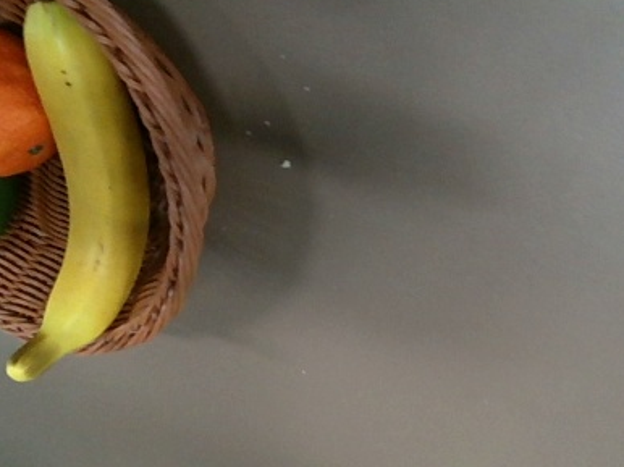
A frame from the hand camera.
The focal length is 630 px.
Input: Locate a banana and estimate the distance from the camera (millimeters). If it isn't there, say "N/A".
Output: (88, 188), 352 millimetres
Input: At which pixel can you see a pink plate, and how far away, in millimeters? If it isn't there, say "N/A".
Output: N/A
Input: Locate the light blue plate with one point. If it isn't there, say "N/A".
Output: N/A
